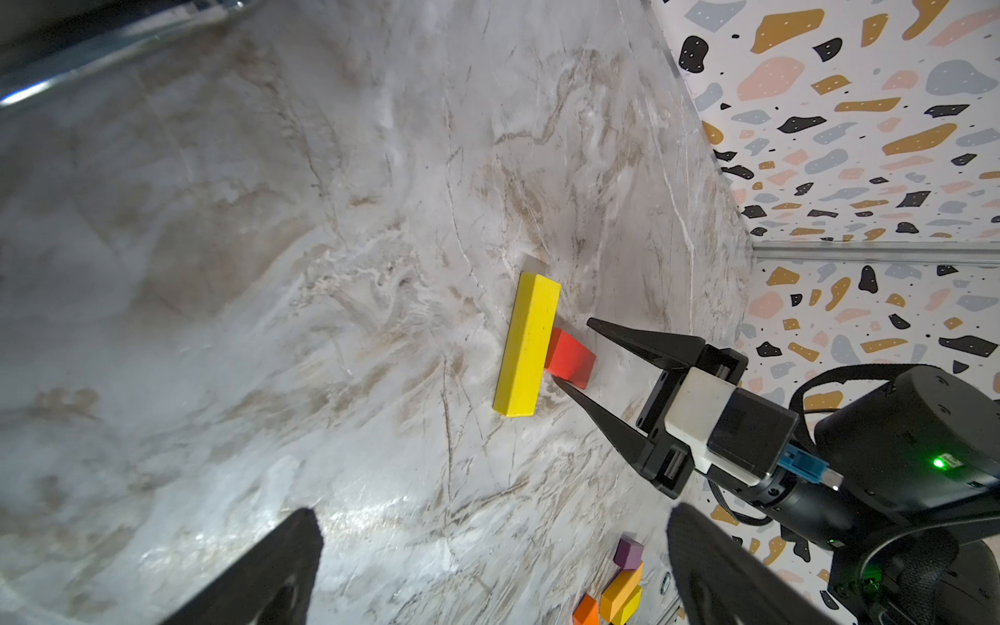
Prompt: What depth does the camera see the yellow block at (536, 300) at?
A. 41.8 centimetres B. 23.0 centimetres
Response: B

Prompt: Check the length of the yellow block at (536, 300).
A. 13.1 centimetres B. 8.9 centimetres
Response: B

